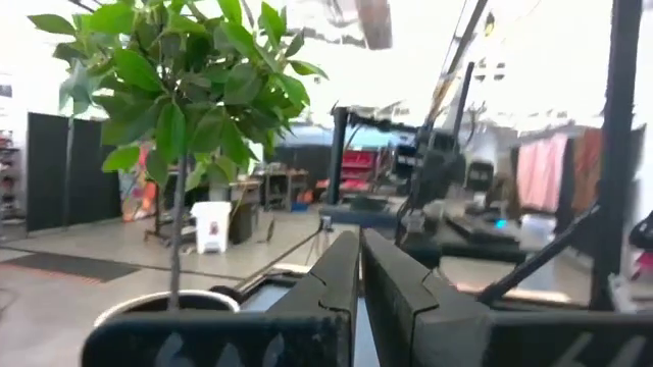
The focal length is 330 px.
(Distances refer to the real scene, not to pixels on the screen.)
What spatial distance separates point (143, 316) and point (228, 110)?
26.3cm

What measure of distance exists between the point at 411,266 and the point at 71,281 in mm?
3902

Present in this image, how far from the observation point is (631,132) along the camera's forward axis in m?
0.614

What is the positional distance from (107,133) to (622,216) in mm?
823

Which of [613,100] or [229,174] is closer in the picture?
[229,174]

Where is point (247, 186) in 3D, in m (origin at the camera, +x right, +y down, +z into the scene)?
(-1.340, -0.010, 5.411)

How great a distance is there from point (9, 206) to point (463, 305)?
6451 mm

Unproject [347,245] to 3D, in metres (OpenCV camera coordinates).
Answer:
(0.005, 0.016, 0.092)

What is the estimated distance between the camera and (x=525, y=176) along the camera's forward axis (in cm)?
502.0

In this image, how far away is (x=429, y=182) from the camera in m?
0.622

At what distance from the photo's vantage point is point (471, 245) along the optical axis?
3.552 feet

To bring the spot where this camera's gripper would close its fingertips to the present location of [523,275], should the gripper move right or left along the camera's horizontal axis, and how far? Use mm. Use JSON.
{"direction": "right", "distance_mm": 390}

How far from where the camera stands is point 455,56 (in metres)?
3.908

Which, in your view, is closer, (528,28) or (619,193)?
(619,193)

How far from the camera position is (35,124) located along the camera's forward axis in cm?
454.5

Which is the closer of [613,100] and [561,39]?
[613,100]

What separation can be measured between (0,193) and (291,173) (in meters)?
4.198

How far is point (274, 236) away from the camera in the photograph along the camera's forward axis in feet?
16.945

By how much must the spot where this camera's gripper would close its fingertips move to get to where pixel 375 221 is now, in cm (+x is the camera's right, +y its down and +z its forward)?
(15.7, 10.7, 107.9)

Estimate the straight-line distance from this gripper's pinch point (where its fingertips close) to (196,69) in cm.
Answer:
22.0

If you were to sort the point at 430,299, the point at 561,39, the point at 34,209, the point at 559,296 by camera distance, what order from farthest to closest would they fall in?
the point at 34,209 > the point at 561,39 > the point at 559,296 > the point at 430,299

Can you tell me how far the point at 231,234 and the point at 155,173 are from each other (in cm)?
453.4

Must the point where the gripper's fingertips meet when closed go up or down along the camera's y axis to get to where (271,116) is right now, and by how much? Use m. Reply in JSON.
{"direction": "up", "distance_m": 0.082}

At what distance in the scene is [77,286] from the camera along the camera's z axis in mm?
2926

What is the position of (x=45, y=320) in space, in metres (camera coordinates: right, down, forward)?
(-2.009, 0.948, 2.315)

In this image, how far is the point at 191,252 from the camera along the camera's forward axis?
4.166 meters

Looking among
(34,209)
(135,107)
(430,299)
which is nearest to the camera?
(430,299)
